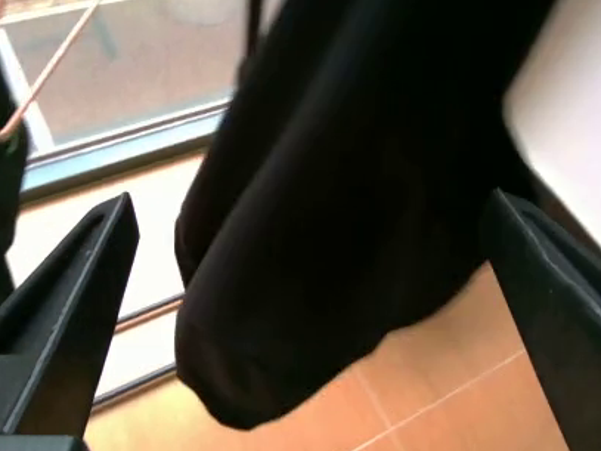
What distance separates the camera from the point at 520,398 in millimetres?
1277

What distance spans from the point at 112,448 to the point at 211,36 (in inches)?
39.55

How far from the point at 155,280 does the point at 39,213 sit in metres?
0.35

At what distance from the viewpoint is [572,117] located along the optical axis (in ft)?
4.45

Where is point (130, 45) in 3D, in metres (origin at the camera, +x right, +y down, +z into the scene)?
(-0.404, -0.428, 1.122)

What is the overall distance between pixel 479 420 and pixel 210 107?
111.4cm

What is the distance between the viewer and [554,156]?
4.715 feet

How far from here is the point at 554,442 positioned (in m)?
1.23

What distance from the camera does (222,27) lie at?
1.22 metres

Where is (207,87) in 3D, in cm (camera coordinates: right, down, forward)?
(-26.8, -39.3, 136.6)

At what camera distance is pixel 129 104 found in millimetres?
1257

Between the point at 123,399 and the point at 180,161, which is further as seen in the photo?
the point at 180,161

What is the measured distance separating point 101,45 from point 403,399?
3.646 feet

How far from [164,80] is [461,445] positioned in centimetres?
118.3

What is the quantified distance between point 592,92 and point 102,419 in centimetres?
144.2

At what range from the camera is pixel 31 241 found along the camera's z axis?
1168 millimetres

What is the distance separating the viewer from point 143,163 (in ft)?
4.37

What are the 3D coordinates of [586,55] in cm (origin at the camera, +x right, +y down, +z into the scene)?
(73.0, -43.5, 126.6)

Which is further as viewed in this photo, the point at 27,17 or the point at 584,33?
the point at 584,33

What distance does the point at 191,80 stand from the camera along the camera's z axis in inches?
51.40
